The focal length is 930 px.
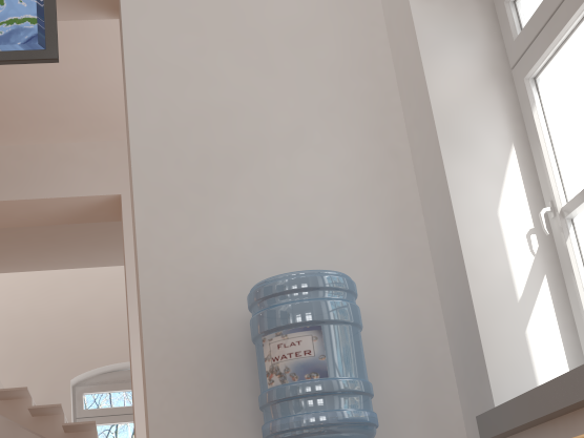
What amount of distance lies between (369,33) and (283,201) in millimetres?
877

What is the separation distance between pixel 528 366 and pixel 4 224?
13.9ft

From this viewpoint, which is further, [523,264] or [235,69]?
[235,69]

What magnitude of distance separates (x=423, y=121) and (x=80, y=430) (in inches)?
237

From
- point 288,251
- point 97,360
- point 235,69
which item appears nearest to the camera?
point 288,251

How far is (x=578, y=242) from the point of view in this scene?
10.8 ft

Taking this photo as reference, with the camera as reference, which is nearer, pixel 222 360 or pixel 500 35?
pixel 222 360

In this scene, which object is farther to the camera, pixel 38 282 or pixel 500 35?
pixel 38 282

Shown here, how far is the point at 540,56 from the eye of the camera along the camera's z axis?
11.0 feet

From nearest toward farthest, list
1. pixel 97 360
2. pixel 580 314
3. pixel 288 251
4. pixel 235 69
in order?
pixel 580 314 < pixel 288 251 < pixel 235 69 < pixel 97 360

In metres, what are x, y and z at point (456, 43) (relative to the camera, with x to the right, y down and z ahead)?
(0.63, -0.68, 3.65)

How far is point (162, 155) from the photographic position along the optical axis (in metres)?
3.61

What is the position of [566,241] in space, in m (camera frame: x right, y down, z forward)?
(0.93, 0.07, 3.29)

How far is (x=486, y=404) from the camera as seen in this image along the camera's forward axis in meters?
3.21

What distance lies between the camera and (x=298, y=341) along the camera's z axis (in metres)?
2.99

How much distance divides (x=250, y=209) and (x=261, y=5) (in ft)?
3.08

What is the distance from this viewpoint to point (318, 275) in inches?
121

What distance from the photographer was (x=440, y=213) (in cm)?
351

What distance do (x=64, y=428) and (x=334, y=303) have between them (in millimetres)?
5999

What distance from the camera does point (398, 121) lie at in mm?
3834

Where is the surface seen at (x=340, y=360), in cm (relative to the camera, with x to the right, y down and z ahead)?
(15, 45, 299)

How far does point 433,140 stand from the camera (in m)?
3.53

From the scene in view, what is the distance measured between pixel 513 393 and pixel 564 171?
0.80m
